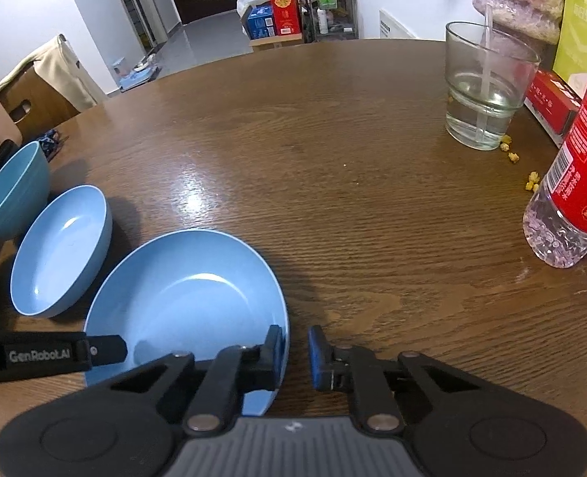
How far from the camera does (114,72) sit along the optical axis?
207.6 centimetres

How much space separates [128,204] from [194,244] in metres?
0.140

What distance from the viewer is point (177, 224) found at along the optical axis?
0.242 m

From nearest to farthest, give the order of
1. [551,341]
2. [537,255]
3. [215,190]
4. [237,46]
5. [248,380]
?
[248,380] → [551,341] → [537,255] → [215,190] → [237,46]

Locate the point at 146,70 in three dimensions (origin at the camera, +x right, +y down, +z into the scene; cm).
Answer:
(-133.4, -156.0, 224.0)

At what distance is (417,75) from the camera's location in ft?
1.064

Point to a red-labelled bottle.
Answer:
(582, 161)

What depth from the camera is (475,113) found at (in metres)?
0.217

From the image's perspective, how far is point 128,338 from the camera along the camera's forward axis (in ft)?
0.585

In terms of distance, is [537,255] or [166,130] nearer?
[537,255]

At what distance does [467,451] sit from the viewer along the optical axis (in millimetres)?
39

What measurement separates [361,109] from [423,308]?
0.212 meters

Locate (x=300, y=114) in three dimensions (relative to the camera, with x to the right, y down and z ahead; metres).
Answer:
(0.007, -0.129, 0.299)

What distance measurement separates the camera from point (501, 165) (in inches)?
8.86

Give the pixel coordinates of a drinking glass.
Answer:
(486, 87)

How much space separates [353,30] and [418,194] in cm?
179.1

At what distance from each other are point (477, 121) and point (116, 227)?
1.129 feet

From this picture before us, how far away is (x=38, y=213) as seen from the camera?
28.5cm

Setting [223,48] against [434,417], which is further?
[223,48]
